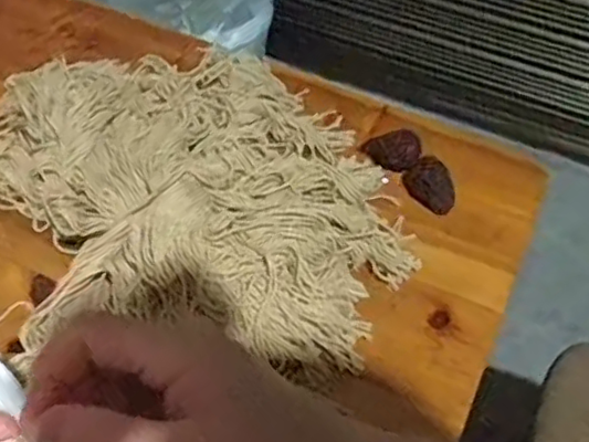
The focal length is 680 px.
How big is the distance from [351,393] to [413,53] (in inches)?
50.25

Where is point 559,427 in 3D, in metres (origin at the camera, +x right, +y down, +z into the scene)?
(0.290, 0.226, 0.758)

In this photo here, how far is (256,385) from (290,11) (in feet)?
4.909

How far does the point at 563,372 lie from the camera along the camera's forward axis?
754 mm

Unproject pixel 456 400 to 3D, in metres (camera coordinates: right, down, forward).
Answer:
(0.099, 0.110, 0.422)

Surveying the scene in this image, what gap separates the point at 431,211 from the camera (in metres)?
0.515

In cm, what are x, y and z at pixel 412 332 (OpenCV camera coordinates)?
(7.7, 7.3, 45.0)

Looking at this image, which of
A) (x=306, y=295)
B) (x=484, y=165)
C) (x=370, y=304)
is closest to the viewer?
(x=306, y=295)

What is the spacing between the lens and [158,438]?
24.6 cm

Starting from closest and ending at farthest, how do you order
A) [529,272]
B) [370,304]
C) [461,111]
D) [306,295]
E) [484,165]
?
[306,295]
[370,304]
[484,165]
[529,272]
[461,111]

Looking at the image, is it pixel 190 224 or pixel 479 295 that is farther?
pixel 479 295

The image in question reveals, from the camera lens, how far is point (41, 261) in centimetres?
46.7

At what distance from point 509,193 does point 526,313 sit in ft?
2.854

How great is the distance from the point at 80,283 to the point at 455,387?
9.55 inches

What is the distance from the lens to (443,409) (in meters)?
0.418

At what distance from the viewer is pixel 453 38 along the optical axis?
4.906 feet

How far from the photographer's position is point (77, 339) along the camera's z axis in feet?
0.815

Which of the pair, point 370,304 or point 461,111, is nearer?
point 370,304

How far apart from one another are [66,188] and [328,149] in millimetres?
208

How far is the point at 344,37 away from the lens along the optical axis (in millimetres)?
1635

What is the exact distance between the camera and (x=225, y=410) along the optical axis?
0.831 ft

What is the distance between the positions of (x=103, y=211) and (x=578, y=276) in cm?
121.3

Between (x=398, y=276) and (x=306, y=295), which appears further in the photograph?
(x=398, y=276)
